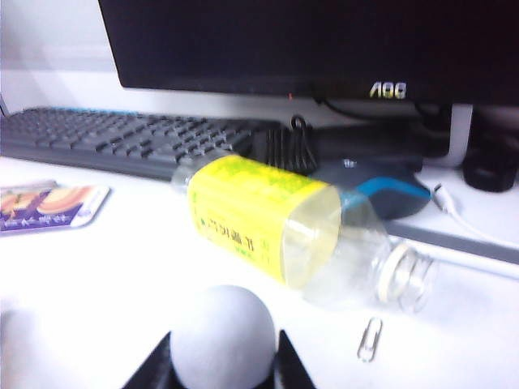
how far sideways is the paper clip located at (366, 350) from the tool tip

About 5.8 centimeters to the right, I think.

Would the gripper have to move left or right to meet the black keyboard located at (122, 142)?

I'm going with left.

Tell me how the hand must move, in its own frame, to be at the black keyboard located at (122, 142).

You'd move 15.1 centimeters to the left, 8.1 centimeters down and 30.5 centimeters forward.

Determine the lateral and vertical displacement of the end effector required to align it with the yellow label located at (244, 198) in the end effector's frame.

Aligning the claw with the yellow label located at (244, 198) in the end effector's frame takes 0.5 centimeters to the left and 3.4 centimeters down.

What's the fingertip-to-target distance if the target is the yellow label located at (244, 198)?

12.5 centimeters.

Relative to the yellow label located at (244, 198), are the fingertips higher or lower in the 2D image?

The fingertips are lower in the 2D image.

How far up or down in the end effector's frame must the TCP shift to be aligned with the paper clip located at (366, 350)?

The gripper's vertical error to the paper clip located at (366, 350), expressed in its own frame, is 8.0 centimeters down.

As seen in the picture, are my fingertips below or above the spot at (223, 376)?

The fingertips appear above the spot at (223, 376) in the picture.

